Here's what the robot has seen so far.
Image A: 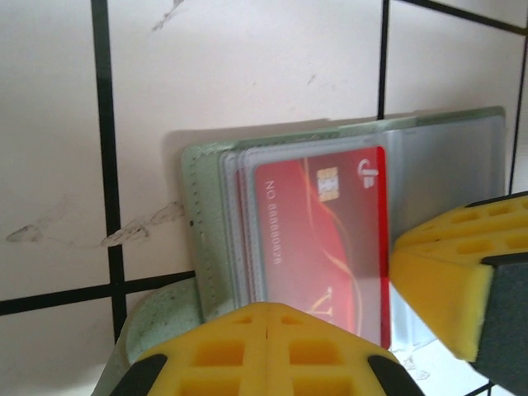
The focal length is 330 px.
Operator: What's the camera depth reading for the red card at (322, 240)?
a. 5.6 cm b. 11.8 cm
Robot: b. 11.8 cm
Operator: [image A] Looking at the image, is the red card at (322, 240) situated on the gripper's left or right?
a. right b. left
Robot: a. right
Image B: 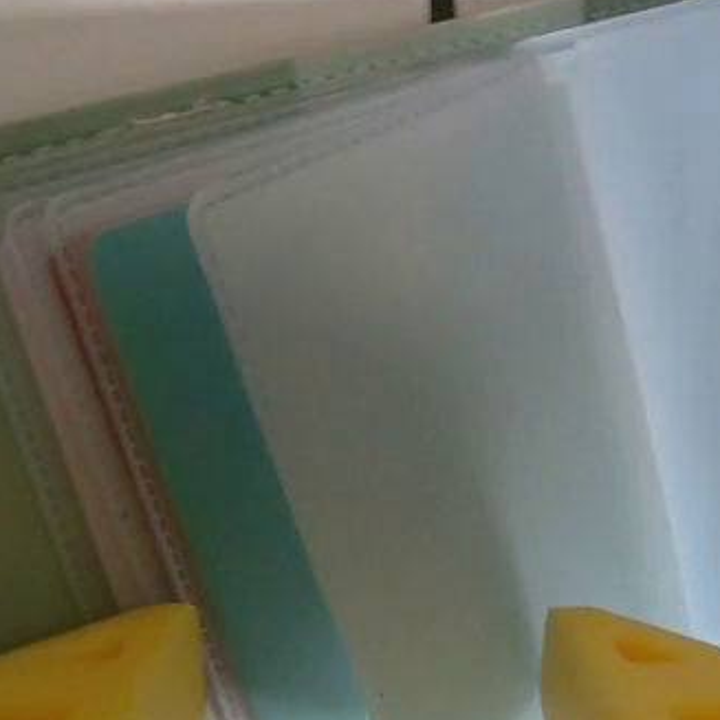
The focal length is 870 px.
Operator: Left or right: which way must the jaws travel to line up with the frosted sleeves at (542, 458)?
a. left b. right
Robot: b. right
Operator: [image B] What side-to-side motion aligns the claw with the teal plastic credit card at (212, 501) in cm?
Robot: Left: 1.8 cm
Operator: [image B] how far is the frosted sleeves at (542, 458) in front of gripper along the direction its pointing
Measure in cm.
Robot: 2.6 cm
